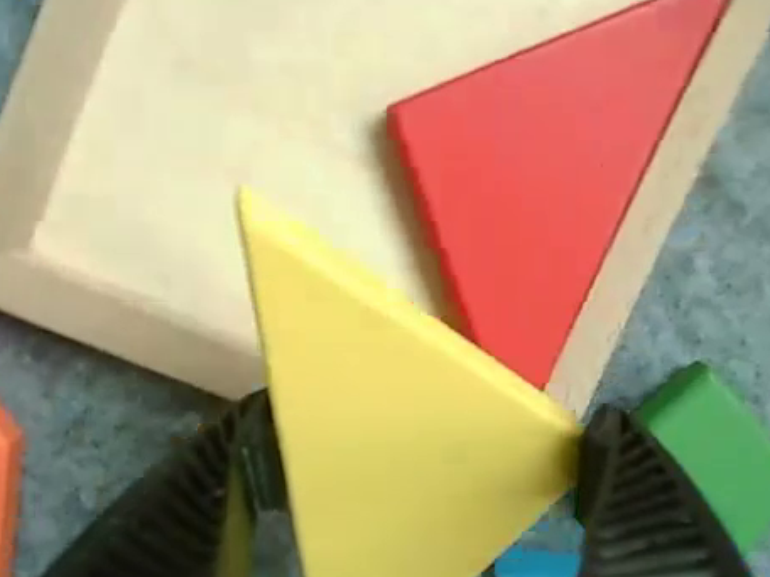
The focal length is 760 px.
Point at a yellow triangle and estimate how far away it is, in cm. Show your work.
Pixel: (424, 456)
Edge pixels: (280, 439), (537, 391)
Span in the image = sqrt((537 - 280)^2 + (439 - 391)^2) = 261 px
Actual span ≈ 3.8 cm
Distance from the camera = focal length * actual span / span in the image = 760 * 3.8 / 261 = 11.1 cm
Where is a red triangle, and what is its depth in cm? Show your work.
Pixel: (531, 149)
Edge pixels: (446, 84), (639, 177)
Span in the image = sqrt((639 - 446)^2 + (177 - 84)^2) = 214 px
Actual span ≈ 4.0 cm
Distance from the camera = focal length * actual span / span in the image = 760 * 4.0 / 214 = 14.2 cm
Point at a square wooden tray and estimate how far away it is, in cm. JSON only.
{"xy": [237, 21], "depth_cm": 14.0}
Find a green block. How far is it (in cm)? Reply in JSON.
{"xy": [743, 473], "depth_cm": 15.1}
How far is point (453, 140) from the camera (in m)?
0.139
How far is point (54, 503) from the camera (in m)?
0.153
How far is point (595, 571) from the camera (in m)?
0.086
